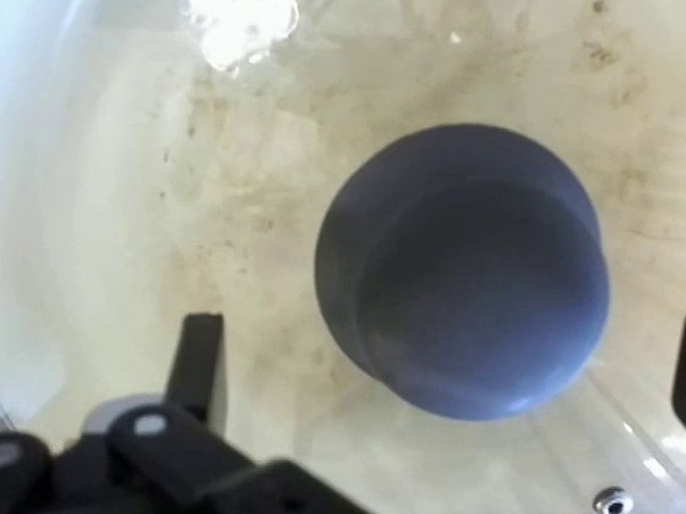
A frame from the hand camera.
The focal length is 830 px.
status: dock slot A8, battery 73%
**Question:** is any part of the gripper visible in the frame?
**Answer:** Yes, black gripper parts show at the lower left.

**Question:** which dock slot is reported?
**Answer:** slot A8

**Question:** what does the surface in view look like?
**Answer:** It's a pale, shiny surface with brownish stains.

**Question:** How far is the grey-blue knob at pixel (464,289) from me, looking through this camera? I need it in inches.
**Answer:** Maybe 6.7 in.

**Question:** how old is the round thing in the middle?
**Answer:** can't tell from a photo

